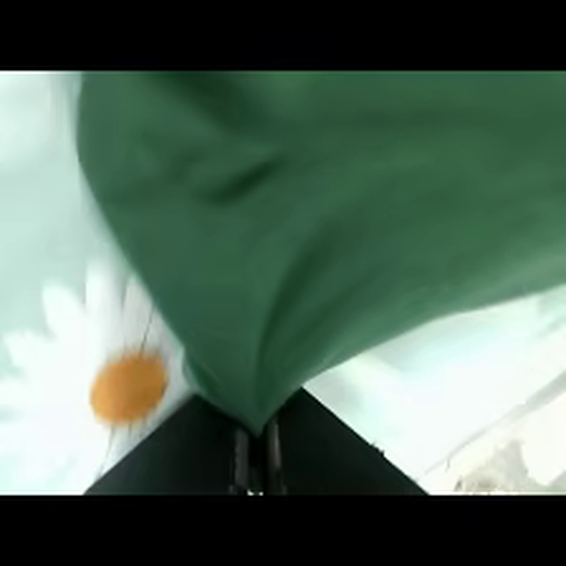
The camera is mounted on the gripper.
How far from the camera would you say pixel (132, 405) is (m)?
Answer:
0.308 metres.
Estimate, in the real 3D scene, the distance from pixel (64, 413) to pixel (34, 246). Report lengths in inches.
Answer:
3.4 inches.
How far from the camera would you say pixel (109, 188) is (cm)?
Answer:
25.8 centimetres.
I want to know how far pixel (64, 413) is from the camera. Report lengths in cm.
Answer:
28.9 centimetres.
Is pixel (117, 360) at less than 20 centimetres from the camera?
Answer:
No.
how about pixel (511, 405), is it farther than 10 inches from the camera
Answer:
Yes.
